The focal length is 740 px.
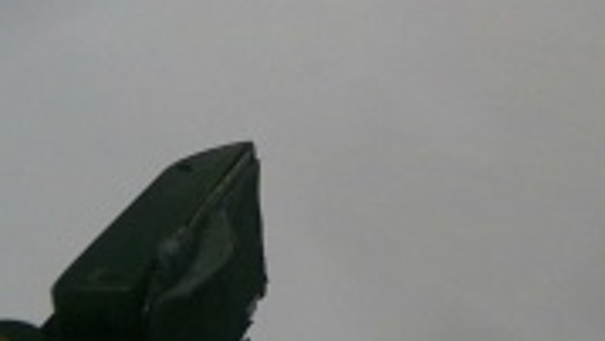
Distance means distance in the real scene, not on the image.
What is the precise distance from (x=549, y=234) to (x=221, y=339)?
0.118 meters

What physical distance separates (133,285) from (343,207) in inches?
5.26

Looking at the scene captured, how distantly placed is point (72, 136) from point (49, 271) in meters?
0.043

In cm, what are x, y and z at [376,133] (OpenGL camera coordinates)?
(2.1, 1.1, -20.8)

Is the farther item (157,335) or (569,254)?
(569,254)

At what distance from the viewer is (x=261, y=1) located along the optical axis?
9.54 inches

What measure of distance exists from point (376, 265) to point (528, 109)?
0.060 metres

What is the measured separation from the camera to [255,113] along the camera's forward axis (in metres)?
0.224

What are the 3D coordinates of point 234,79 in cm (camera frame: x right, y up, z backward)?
(-2.0, 2.8, -23.1)

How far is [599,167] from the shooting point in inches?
7.18

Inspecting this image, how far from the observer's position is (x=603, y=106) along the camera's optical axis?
0.190m

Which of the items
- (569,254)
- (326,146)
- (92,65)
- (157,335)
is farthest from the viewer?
(92,65)

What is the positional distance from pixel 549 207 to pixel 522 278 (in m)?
0.020

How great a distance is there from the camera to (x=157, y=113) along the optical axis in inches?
9.24

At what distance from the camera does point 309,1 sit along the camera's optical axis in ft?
0.776

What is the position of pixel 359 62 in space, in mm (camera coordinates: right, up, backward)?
(18, 32, -220)

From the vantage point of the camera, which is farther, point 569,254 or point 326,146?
point 326,146

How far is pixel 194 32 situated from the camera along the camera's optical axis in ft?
0.804

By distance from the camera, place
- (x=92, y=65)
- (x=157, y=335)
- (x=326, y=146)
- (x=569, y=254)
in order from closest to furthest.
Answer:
(x=157, y=335) < (x=569, y=254) < (x=326, y=146) < (x=92, y=65)

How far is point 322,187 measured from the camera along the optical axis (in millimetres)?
206

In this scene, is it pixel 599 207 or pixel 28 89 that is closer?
pixel 599 207

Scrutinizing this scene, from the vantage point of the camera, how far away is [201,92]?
0.765 ft

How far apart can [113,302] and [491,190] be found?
5.40 inches
